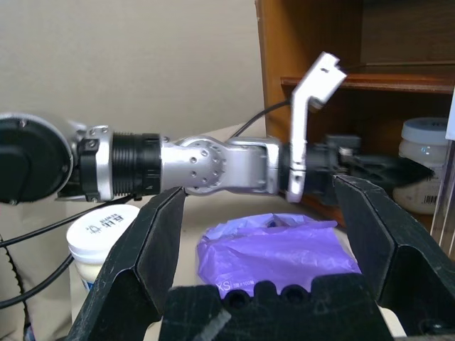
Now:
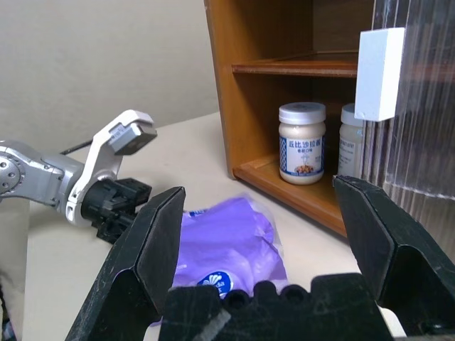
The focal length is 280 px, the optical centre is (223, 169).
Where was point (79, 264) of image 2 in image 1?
hidden
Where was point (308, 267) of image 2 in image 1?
hidden
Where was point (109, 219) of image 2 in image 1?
hidden
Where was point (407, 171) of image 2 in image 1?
out of view
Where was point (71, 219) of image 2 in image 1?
hidden
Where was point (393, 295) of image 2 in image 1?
on the gripper
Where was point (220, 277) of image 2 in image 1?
hidden
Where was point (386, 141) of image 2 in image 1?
out of view
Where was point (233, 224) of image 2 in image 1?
[304, 250]
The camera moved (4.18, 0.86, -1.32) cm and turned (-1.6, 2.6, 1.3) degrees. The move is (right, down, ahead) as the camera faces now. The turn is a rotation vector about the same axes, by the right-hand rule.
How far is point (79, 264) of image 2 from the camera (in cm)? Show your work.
Match in image 1: hidden, so can't triangulate
Depth ≈ 25.1 cm
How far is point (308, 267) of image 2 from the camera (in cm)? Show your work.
Match in image 1: hidden, so can't triangulate
Depth ≈ 23.8 cm
